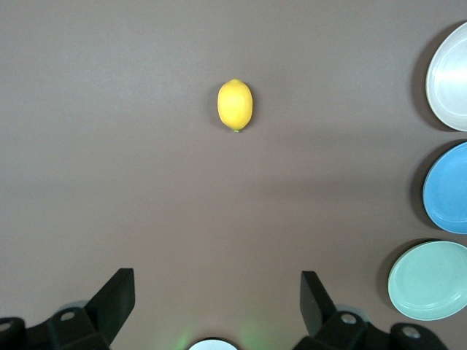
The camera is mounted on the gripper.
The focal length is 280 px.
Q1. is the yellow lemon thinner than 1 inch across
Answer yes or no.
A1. No.

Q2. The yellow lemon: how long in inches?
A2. 3.6

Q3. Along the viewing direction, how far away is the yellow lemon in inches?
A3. 18.9

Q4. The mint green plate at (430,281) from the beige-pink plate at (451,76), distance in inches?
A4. 17.0

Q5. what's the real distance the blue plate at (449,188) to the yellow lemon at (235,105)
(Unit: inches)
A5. 18.3

